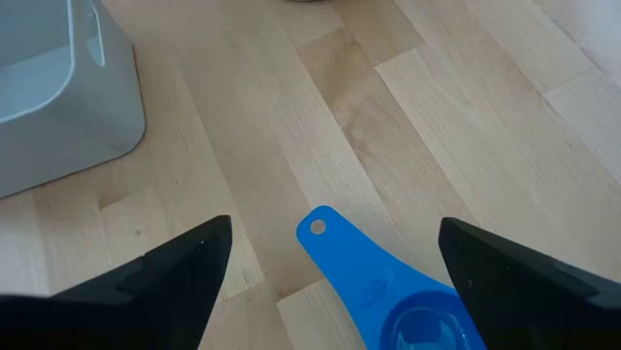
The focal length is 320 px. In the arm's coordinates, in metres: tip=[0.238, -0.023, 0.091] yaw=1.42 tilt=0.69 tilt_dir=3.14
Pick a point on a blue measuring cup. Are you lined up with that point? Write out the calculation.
Blue measuring cup: at (408, 312)
Spot straight below the gripper: (345, 247)
Error right in the picture ≈ 0.035 m
Error up in the picture ≈ -0.035 m
Picture right, in the arm's axes = (cos(yaw), sin(yaw)) = (cos(1.42), sin(1.42)) = (0.150, 0.989)
Picture up, in the arm's axes = (-sin(yaw), cos(yaw)) = (-0.989, 0.150)
Move = error right * picture right + error up * picture up = 0.035 * (0.150, 0.989) + (-0.035) * (-0.989, 0.150) = (0.040, 0.029) m
Goal = tip + move = (0.238, -0.023) + (0.040, 0.029) = (0.278, 0.006) m
Distance to move = sqrt(0.040^2 + 0.029^2) = 0.049 m
Lined up (within 0.02 m)? 0.049 >= 0.02, so no
